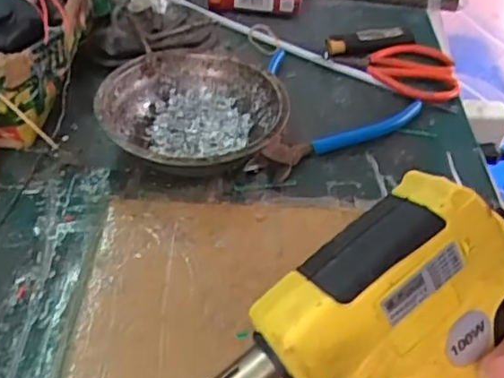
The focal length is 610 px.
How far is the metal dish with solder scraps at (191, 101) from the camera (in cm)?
42.2
